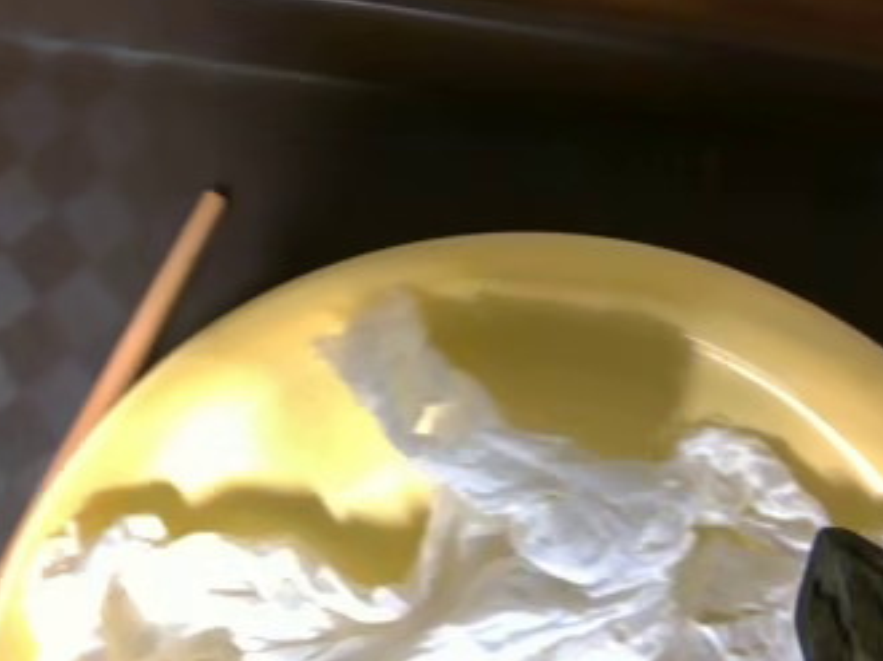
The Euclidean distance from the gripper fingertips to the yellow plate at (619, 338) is 3 inches.
